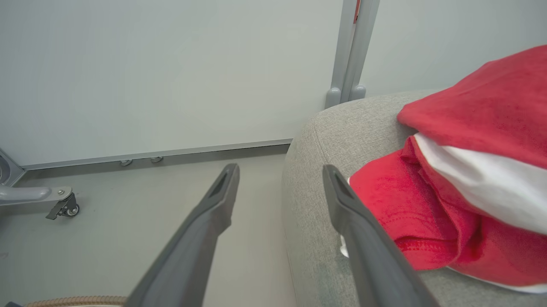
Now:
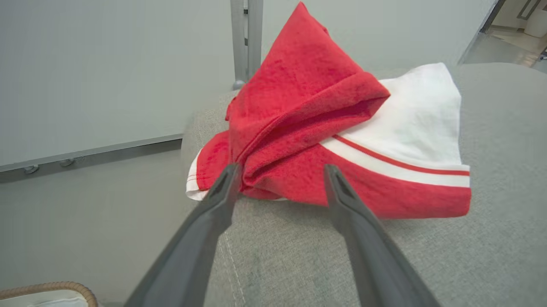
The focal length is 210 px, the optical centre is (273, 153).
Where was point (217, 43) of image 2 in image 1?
[319, 47]
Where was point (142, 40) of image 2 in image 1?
[244, 44]
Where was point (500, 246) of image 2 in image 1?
out of view
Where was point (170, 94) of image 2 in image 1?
[261, 100]
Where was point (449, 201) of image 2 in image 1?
out of view
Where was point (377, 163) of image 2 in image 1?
out of view
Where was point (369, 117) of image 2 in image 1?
out of view
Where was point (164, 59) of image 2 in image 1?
[262, 64]
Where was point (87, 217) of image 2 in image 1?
[169, 217]
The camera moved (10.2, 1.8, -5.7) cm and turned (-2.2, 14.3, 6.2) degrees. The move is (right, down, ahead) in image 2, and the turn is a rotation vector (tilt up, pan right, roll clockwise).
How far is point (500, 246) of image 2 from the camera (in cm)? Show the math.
In image 1: out of view, so can't triangulate
Depth by eye ≈ 17.4 cm
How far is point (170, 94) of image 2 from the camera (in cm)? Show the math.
In image 1: (261, 100)
Lens distortion: small
Corrected for the turn = (261, 100) rotated by (2.2, -14.3, -6.2) degrees = (200, 93)
Parallax in x = 200 - 170 = 30 px
Pixels from centre = 200 - 273 = -73 px
Depth = (focal length · move right - pixels from centre · move ahead) / parallax = (210 · 10.2 - (-73) · (-5.7)) / 30 = (2142 - 416.1) / 30 = 1725.9 / 30 = 57.5 cm
